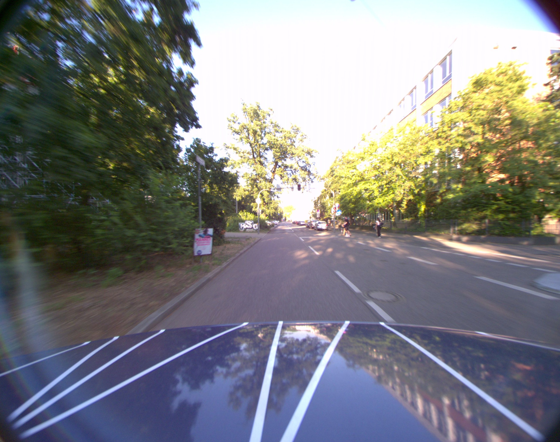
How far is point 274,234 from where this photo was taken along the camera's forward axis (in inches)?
981

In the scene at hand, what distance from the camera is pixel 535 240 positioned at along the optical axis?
11106mm

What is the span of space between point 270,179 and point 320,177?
9.27m

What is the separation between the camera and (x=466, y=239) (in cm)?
1262

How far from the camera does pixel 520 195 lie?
1177 centimetres

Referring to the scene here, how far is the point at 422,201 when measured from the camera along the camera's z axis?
49.7 ft

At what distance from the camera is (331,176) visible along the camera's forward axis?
35.3 metres

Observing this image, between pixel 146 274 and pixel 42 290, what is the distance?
1.73m

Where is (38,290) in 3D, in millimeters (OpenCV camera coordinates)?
(-4794, 1336, 3888)

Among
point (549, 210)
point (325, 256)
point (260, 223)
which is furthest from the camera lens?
point (260, 223)

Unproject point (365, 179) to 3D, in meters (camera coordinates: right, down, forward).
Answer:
(9.93, -5.17, 23.24)

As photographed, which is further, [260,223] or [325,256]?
[260,223]

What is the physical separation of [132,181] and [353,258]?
26.4ft

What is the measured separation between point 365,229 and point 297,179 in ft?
46.6

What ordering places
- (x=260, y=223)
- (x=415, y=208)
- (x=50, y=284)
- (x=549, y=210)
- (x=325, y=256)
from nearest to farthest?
1. (x=50, y=284)
2. (x=325, y=256)
3. (x=549, y=210)
4. (x=415, y=208)
5. (x=260, y=223)

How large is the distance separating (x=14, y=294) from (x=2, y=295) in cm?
76

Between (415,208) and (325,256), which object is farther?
(415,208)

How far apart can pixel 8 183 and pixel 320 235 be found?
64.5ft

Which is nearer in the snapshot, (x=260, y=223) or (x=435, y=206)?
(x=435, y=206)

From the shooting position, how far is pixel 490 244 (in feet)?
39.1

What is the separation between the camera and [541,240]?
36.7ft

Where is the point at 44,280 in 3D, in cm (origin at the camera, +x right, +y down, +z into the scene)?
(-528, 127, 439)

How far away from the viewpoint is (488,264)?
722 cm
